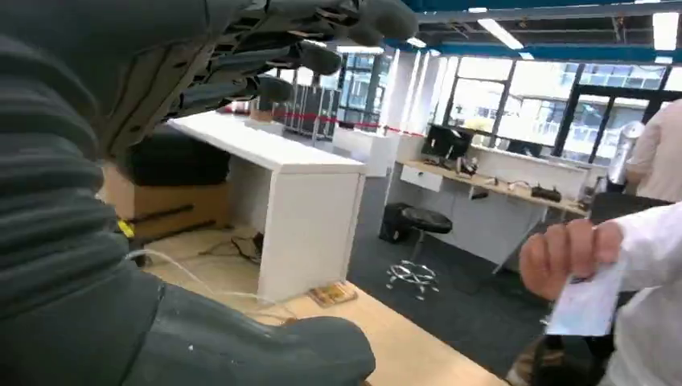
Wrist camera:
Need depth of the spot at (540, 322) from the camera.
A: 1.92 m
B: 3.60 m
A
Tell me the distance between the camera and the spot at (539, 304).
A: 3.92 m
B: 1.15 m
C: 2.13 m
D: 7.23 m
C
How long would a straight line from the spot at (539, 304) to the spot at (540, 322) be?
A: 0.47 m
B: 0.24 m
B
